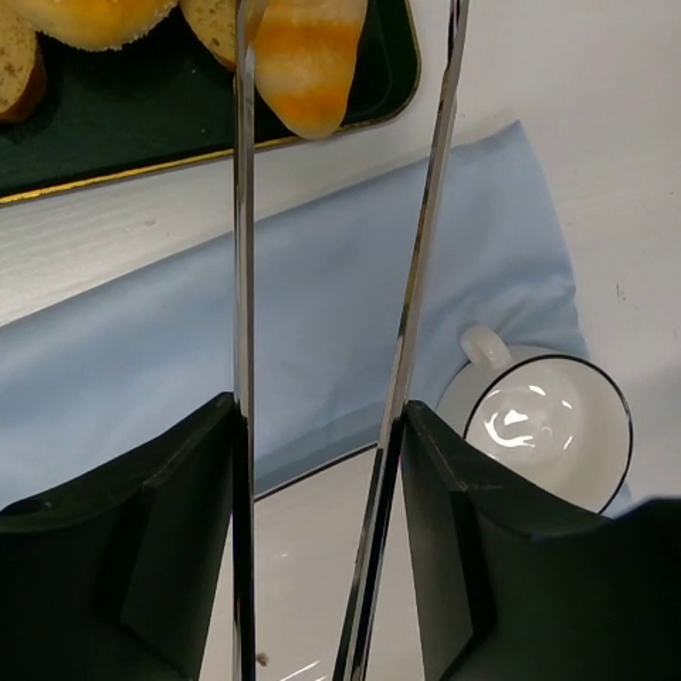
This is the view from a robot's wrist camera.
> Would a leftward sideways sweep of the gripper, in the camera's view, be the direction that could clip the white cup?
no
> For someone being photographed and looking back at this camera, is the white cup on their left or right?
left
